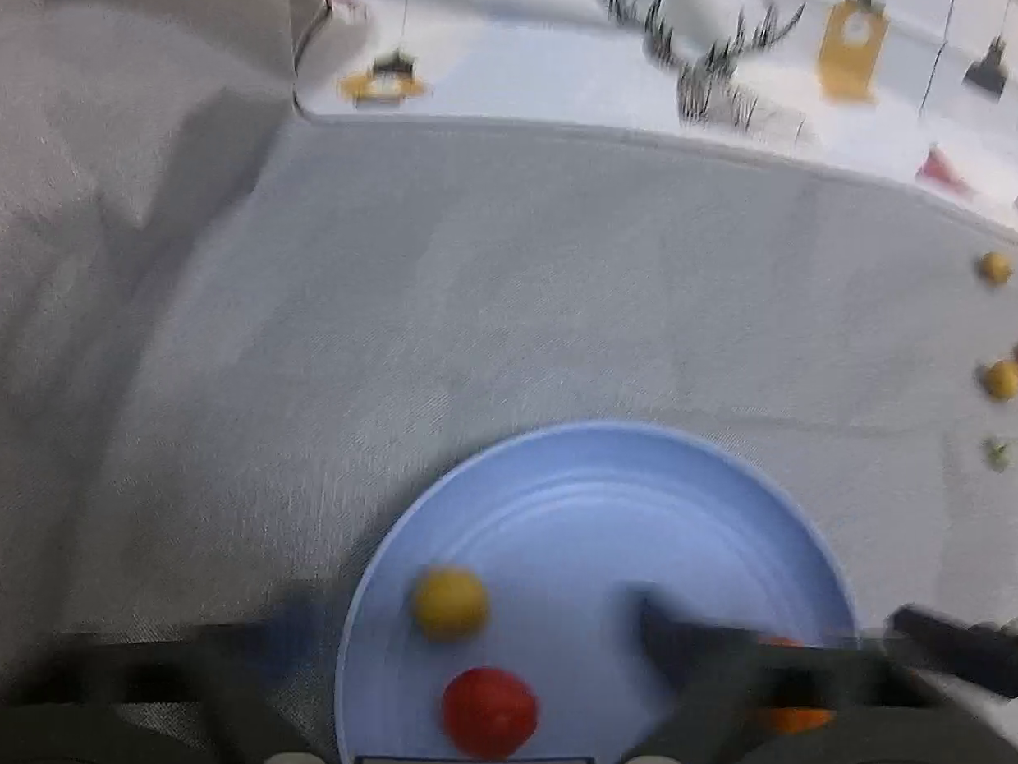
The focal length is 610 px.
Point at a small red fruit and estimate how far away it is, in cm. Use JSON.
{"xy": [488, 707], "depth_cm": 17.9}
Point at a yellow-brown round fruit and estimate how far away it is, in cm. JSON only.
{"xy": [451, 607], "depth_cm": 19.7}
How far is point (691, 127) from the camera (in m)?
0.367
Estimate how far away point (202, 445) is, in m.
0.223
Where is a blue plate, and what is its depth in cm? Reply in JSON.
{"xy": [566, 515], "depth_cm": 22.8}
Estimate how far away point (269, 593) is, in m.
0.202
